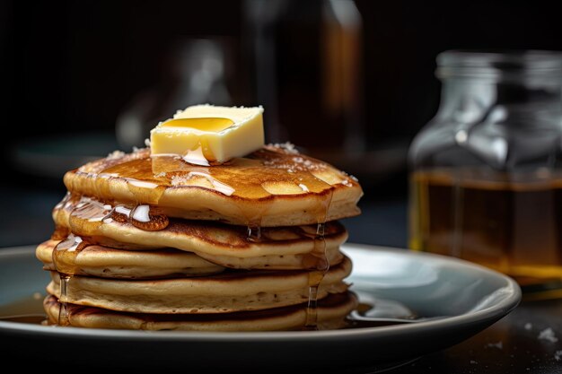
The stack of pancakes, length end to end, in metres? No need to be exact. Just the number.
0.11
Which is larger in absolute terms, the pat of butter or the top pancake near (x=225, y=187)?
top pancake
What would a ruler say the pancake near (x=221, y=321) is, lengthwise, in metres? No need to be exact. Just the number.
0.11
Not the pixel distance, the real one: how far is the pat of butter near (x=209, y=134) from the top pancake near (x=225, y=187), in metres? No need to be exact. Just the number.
0.04
